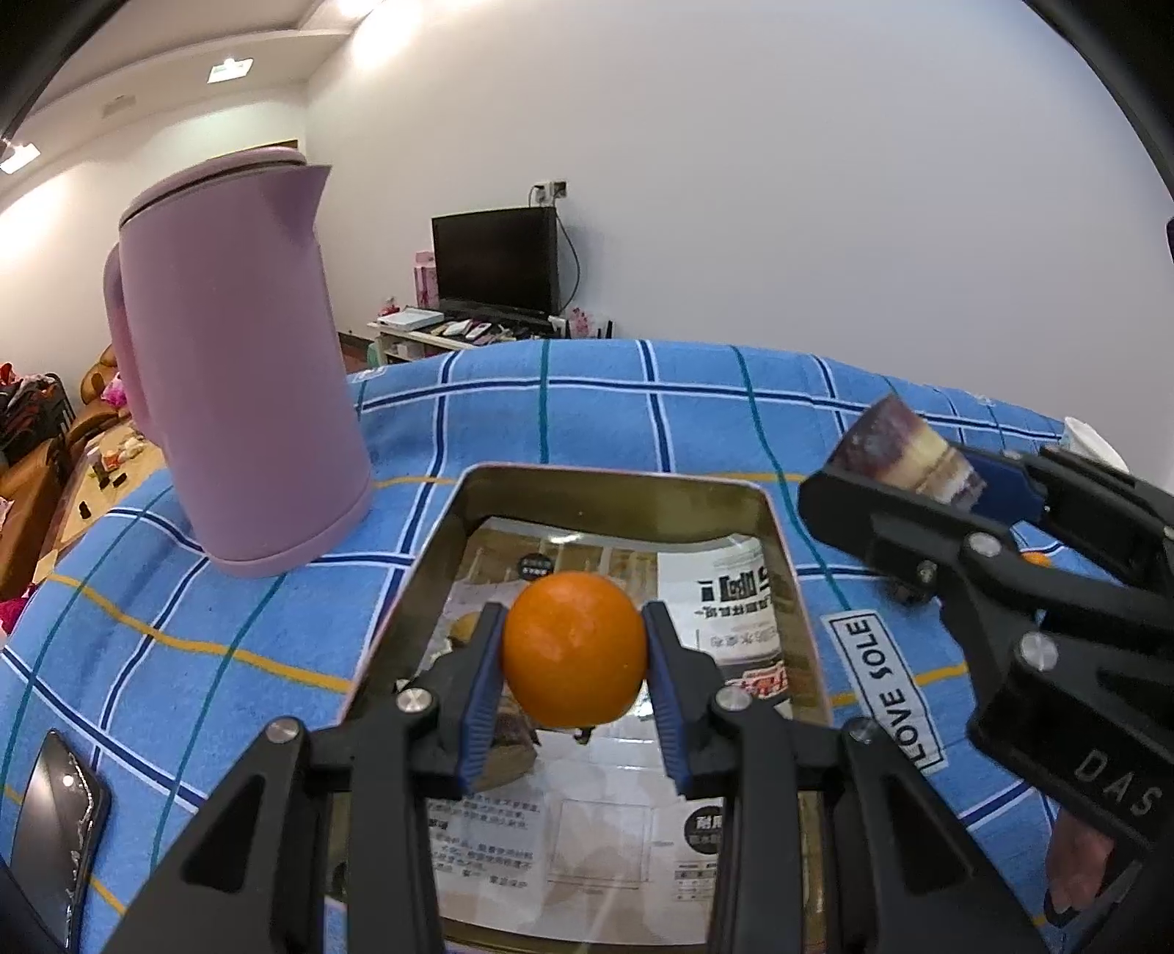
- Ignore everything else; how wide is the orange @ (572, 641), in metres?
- I'd put it at 0.03 metres.
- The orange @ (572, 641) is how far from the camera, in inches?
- That's 4 inches.
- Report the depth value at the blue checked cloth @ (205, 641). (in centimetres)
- Around 17 centimetres.
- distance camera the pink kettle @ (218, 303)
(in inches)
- Roughly 6 inches.
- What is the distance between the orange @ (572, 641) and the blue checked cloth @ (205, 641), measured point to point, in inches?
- Looks like 8 inches.
